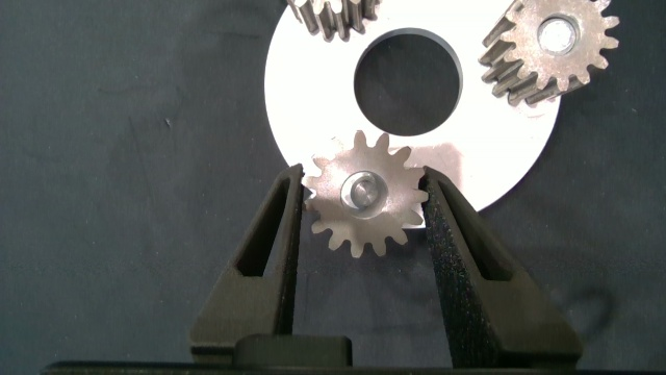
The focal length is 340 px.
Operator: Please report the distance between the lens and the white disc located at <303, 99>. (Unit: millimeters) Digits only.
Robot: 163
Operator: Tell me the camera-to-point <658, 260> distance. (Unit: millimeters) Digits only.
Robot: 162
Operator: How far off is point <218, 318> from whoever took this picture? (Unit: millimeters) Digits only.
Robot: 68
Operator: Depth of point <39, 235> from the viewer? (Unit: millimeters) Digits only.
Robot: 189
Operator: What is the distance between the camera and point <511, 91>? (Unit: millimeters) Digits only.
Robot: 152
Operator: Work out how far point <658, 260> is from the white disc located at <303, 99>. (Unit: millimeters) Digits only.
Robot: 188
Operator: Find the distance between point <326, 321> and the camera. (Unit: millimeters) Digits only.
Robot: 178
